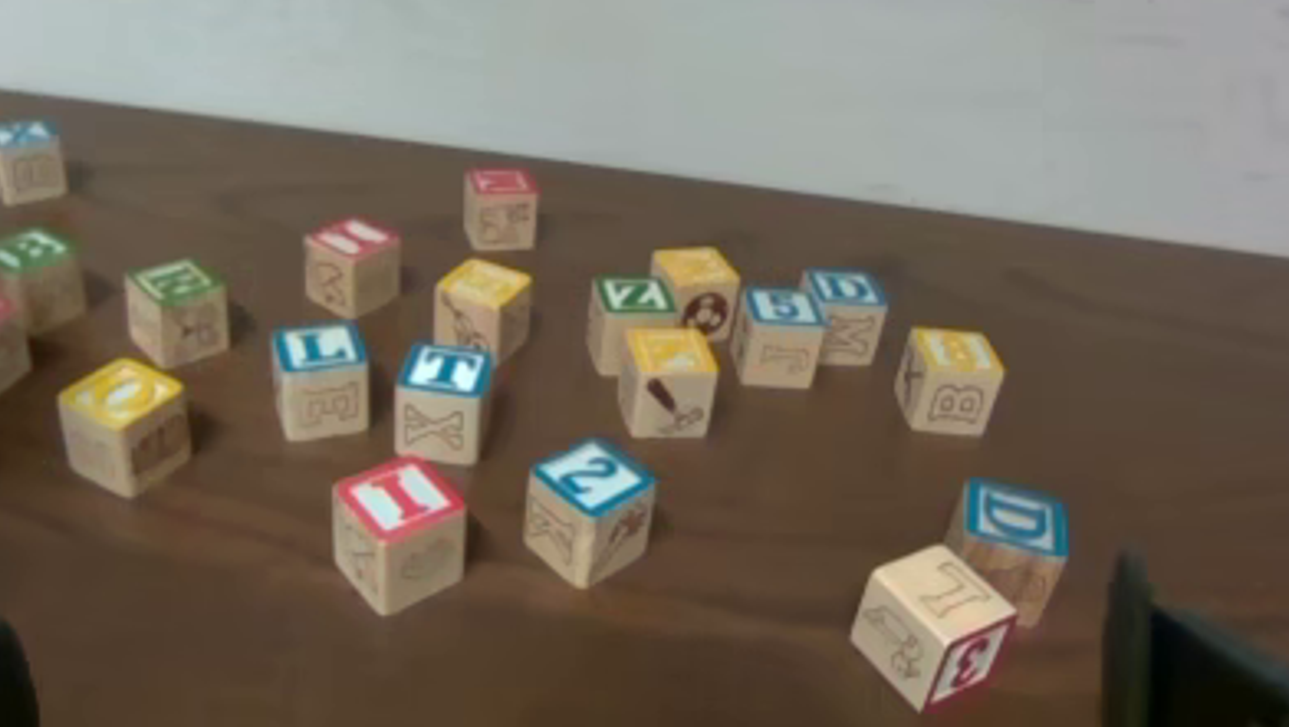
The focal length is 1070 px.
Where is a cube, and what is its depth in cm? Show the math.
Location: (938, 616)
Endpoints: (876, 570), (985, 680)
Size in pixels = sqrt((985 - 876)^2 + (680 - 570)^2) = 155 px
Actual size: about 4.5 cm
Depth = focal length * actual size / size in pixels = 1070 * 4.5 / 155 = 31.1 cm
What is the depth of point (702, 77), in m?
0.592
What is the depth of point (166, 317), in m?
0.406
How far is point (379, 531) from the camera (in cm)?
30.6
